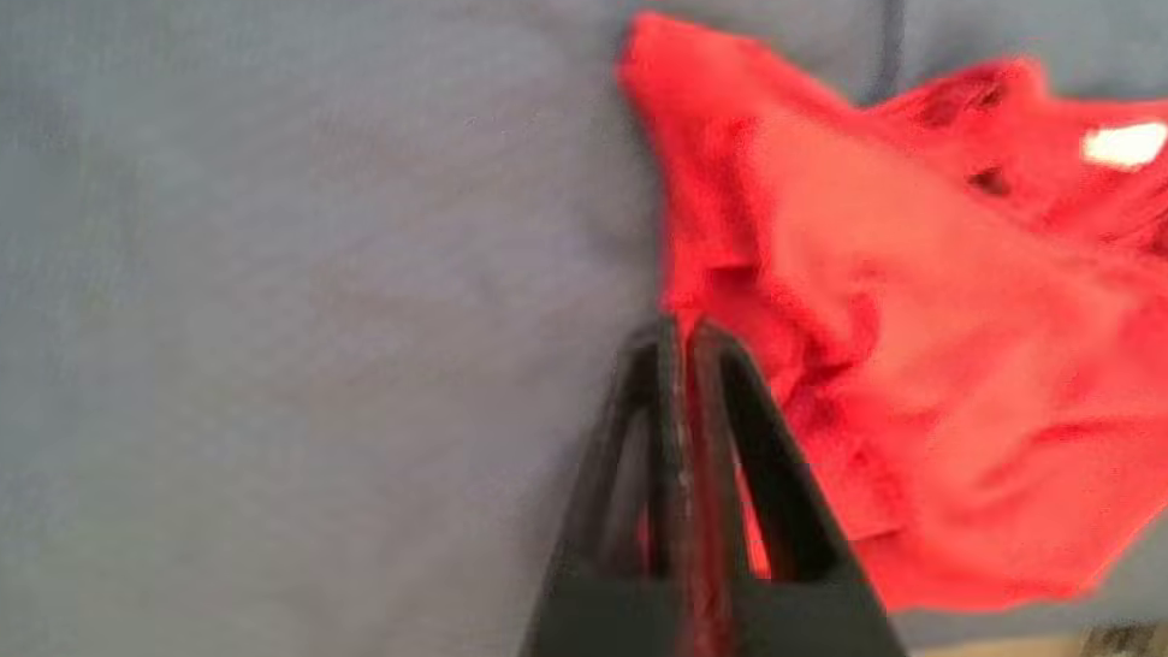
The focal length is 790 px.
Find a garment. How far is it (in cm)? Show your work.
Position in the image: (1042, 317)
Edge pixels: (961, 607), (1009, 61)
Apparent size = sqrt((1009 - 961)**2 + (607 - 61)**2) = 548 px
Physical size ~ 22.0 cm
Distance from the camera = focal length * physical size / apparent size = 790 * 22.0 / 548 = 31.7 cm
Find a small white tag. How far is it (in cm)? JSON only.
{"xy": [1122, 148], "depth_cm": 34.3}
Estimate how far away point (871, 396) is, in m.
0.257
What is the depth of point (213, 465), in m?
0.235
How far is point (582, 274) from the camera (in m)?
0.273
